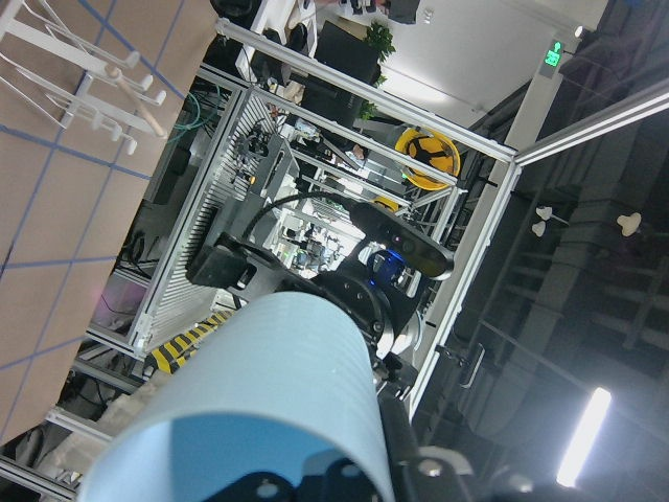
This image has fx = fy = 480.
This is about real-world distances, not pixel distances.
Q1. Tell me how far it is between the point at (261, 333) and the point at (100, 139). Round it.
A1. Around 101 centimetres

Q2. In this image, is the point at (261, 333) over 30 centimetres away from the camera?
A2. Nope

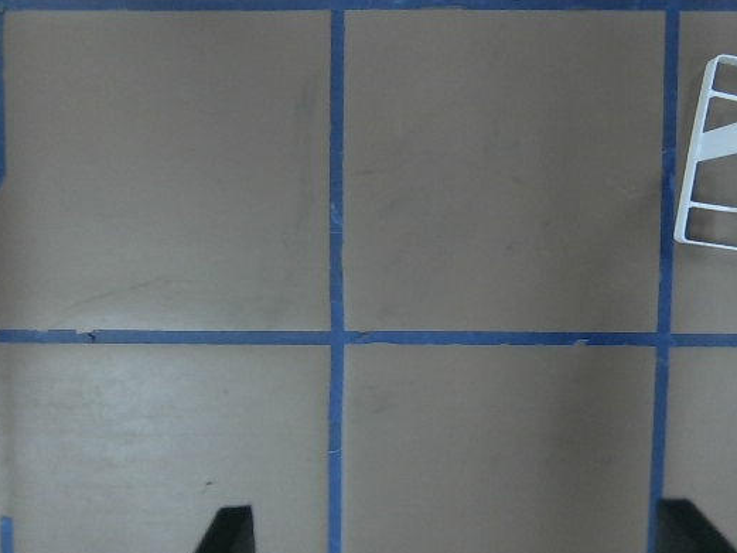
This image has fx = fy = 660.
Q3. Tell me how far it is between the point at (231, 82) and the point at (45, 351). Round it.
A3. Around 24 centimetres

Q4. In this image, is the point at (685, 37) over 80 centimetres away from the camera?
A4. Nope

